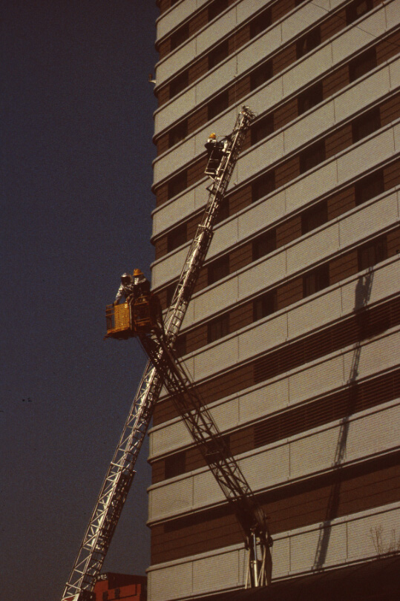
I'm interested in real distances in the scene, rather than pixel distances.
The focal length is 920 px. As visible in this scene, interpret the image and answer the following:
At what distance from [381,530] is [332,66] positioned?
28471 millimetres

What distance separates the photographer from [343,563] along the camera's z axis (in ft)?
150

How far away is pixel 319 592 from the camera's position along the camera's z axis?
34.5 metres

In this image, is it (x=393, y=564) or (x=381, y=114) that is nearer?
(x=393, y=564)

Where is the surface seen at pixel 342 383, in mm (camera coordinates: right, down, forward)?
(7644, 4439, 49281)

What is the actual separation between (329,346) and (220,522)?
476 inches

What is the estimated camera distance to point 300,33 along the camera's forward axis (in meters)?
59.8

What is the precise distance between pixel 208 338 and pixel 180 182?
13.4m

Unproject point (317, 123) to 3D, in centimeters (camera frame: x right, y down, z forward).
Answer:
(722, -1089, 5653)

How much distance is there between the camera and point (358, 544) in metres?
45.6

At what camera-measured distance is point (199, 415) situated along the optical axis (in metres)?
47.9

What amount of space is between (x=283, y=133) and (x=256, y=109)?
3.80 meters

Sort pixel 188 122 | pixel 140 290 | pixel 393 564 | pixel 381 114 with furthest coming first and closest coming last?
pixel 188 122
pixel 381 114
pixel 140 290
pixel 393 564

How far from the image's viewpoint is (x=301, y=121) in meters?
57.7

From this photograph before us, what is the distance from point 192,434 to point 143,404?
37.0ft

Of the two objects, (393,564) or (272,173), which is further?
(272,173)

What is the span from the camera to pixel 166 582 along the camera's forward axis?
55.4 m

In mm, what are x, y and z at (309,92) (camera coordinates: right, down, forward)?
(6921, -13206, 58281)

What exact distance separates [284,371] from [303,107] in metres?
17.5

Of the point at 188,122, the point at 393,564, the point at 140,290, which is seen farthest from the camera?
the point at 188,122

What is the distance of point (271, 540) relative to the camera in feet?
151

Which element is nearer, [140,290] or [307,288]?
[140,290]

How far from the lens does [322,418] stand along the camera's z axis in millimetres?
49969
